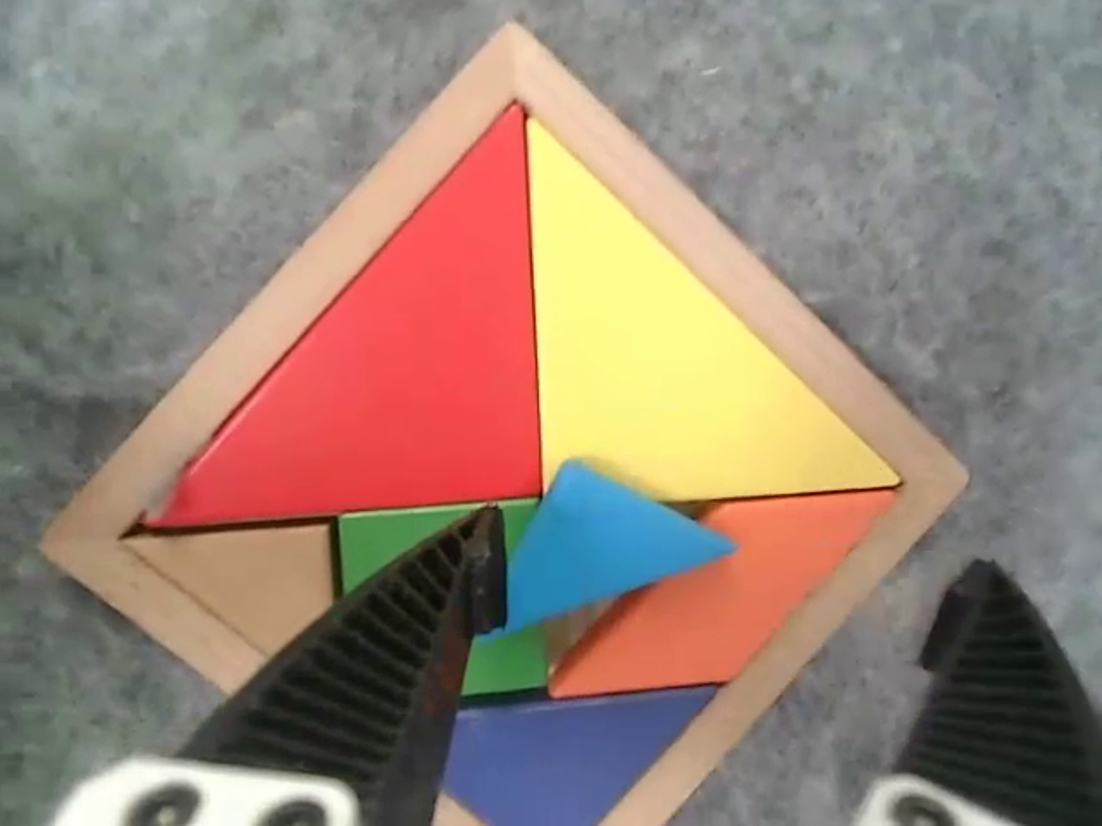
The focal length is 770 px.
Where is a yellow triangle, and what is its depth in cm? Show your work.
Location: (663, 345)
Opposite edges: (542, 473), (716, 297)
Apparent span = √((716 - 542)² + (473 - 297)²) = 247 px
Real span ≈ 4.5 cm
Depth = focal length · real span / apparent span = 770 · 4.5 / 247 = 14.0 cm
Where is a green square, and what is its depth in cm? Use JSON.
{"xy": [388, 536], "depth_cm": 13.5}
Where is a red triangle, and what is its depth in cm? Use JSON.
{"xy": [398, 362], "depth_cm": 13.3}
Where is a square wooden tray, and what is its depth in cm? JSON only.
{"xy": [749, 298], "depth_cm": 14.1}
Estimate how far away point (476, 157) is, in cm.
13.2
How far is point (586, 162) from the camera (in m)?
0.135
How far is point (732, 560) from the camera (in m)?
0.146
